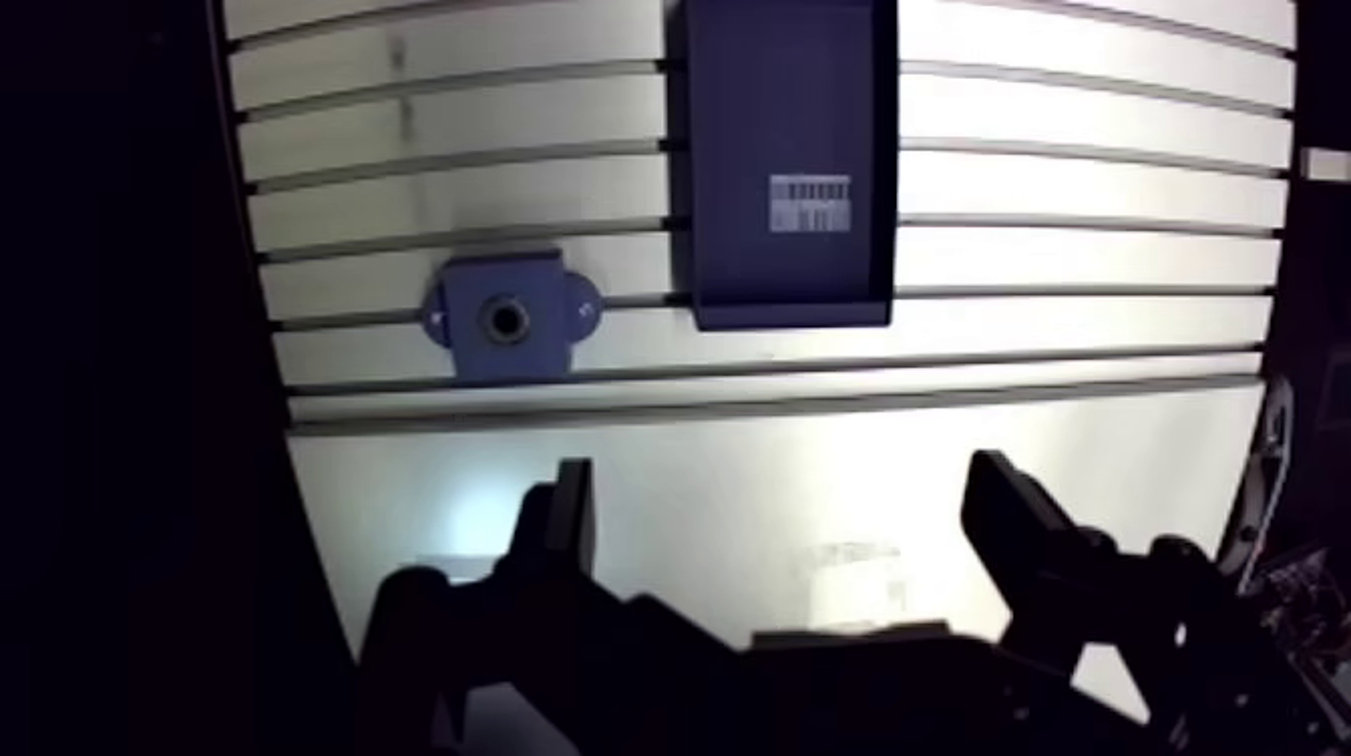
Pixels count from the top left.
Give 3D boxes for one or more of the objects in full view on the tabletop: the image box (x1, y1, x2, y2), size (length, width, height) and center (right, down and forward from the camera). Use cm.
1. blue block with hole: [420, 251, 603, 384]; [11.5, 8.1, 2.1]; [-10.5, -3.9, 48.1] cm

